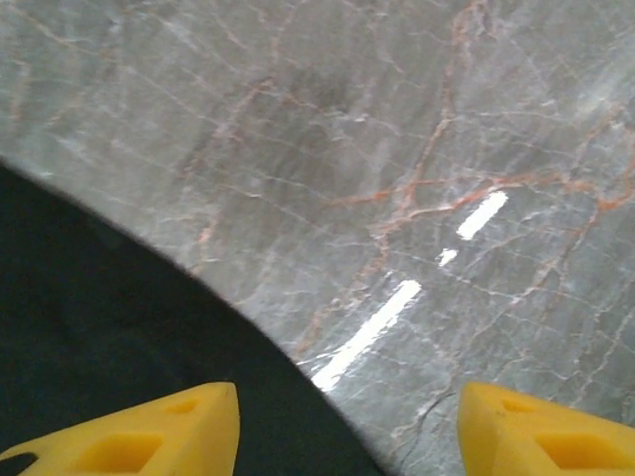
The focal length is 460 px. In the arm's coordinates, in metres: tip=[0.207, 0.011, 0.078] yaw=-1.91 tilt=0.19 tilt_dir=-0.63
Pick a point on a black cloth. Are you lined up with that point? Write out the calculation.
Black cloth: at (87, 328)
Going straight down, the gripper lands at: (337, 280)
Error right in the picture ≈ -0.085 m
Error up in the picture ≈ -0.014 m
Picture right, in the arm's axes = (cos(yaw), sin(yaw)) = (cos(-1.91), sin(-1.91)) = (-0.333, -0.943)
Picture up, in the arm's axes = (-sin(yaw), cos(yaw)) = (0.943, -0.333)
Move = error right × picture right + error up × picture up = -0.085 × (-0.333, -0.943) + (-0.014) × (0.943, -0.333) = (0.015, 0.085) m
Target = tip + move = (0.207, 0.011) + (0.015, 0.085) = (0.222, 0.096) m
Distance to move = √(0.015² + 0.085²) = 0.086 m
Lined up (within 0.02 m)? 0.086 ≥ 0.02, so no
